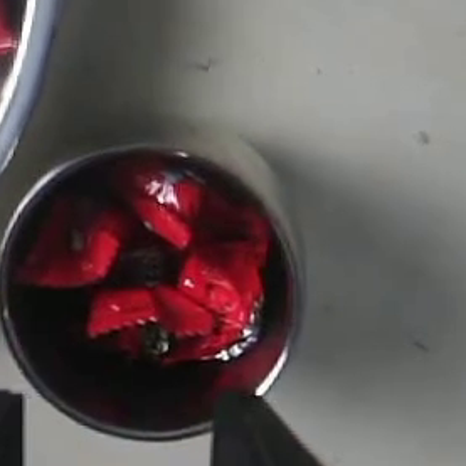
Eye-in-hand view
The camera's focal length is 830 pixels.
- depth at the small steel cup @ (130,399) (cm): 19.1
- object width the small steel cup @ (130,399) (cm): 6.6
